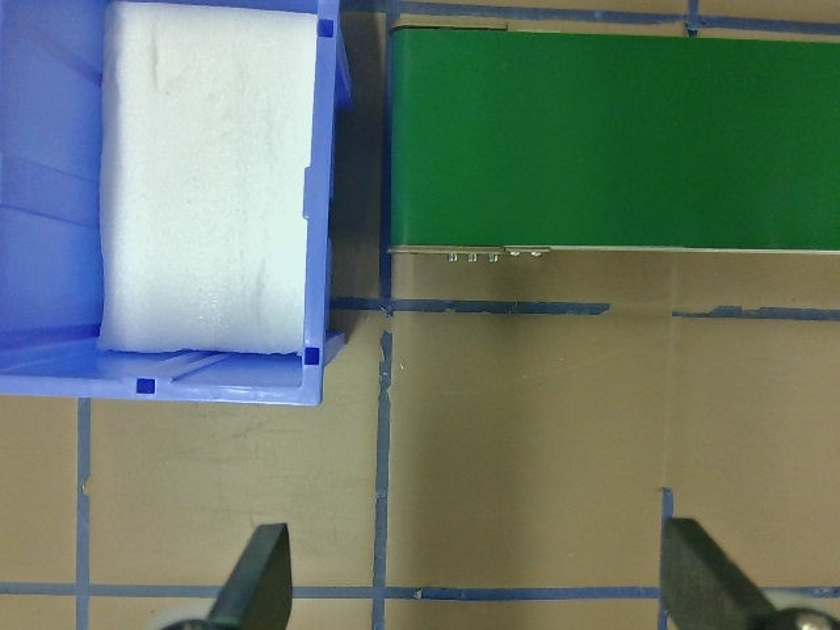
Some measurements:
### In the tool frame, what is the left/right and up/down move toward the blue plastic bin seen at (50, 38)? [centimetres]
Left 25.3 cm, then up 20.9 cm

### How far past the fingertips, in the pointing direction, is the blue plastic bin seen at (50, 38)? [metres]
0.251 m

